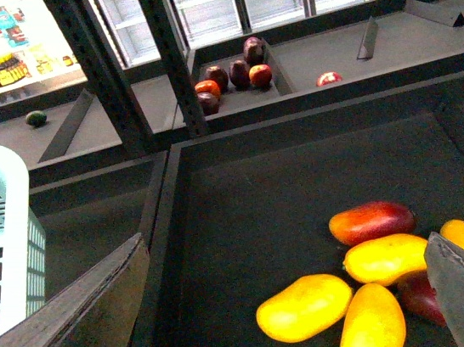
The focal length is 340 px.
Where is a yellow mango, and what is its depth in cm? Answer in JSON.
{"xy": [305, 308], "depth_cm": 41.5}
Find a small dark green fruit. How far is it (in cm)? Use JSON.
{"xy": [36, 118], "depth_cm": 141.0}
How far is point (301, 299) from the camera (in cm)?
42.2
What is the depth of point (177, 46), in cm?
70.8
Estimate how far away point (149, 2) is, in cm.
65.8
